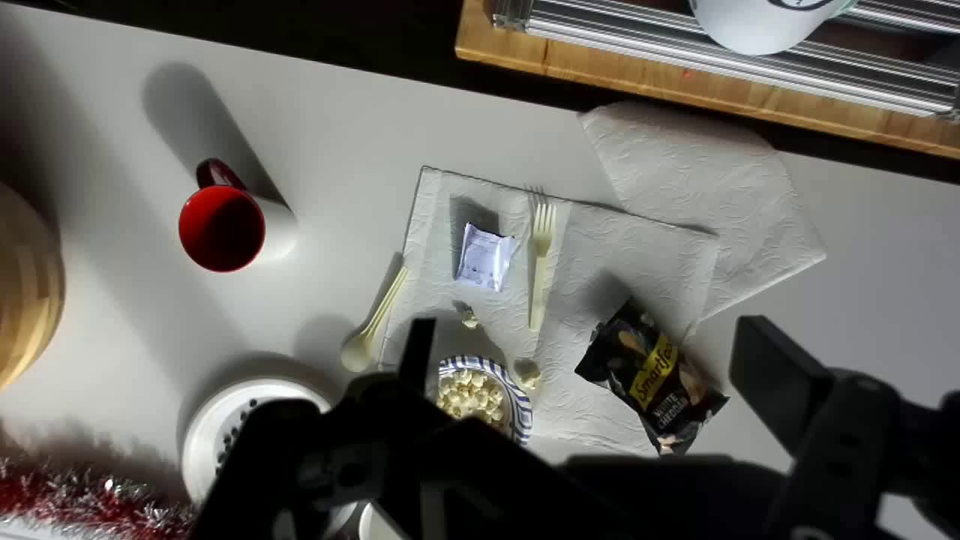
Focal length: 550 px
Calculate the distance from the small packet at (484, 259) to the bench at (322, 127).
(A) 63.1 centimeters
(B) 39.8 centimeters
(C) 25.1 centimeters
(C)
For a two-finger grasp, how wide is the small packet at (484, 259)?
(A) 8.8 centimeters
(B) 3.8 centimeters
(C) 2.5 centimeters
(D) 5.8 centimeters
(D)
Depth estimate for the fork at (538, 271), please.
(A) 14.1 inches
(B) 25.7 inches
(B)
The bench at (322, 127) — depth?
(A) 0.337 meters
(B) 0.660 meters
(B)
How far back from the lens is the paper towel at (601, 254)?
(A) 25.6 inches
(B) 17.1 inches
(A)
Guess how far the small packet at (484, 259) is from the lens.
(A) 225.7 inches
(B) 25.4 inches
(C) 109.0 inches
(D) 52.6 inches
(B)
